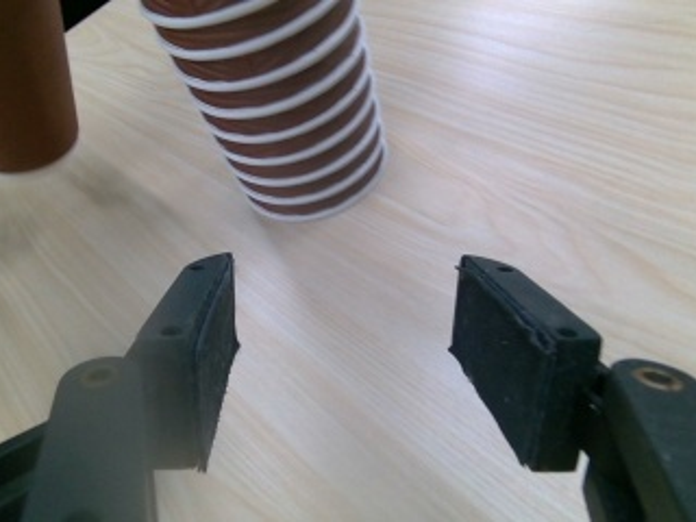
**Depth to the spot at pixel column 166, row 133, please. Measure in mm.**
331 mm

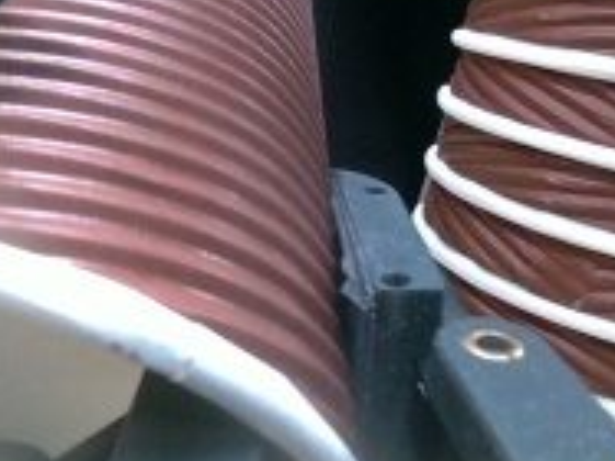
**Depth to the spot at pixel column 573, row 179, please. Measure in mm.**
129 mm

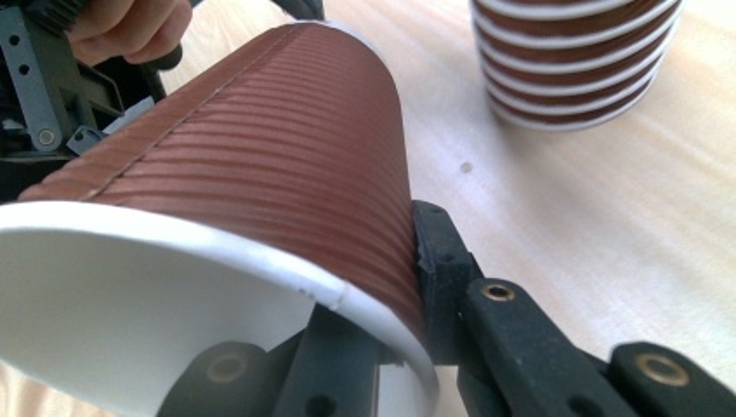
**Depth to the spot at pixel column 266, row 362, please. Measure in mm.**
58 mm

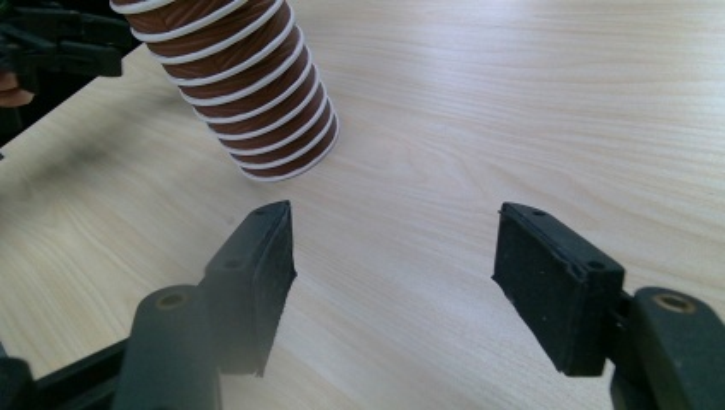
**Depth to the spot at pixel column 137, row 72, please. Measure in mm.**
475 mm

